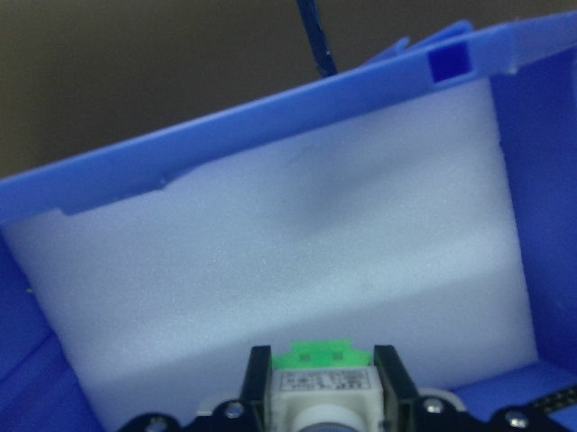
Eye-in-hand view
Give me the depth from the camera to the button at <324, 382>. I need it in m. 0.133 m
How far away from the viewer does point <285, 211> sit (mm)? 244 mm
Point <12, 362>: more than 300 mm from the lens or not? nope
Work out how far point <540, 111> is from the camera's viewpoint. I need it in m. 0.207 m
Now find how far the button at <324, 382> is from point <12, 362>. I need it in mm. 178 mm
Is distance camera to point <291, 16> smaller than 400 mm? yep
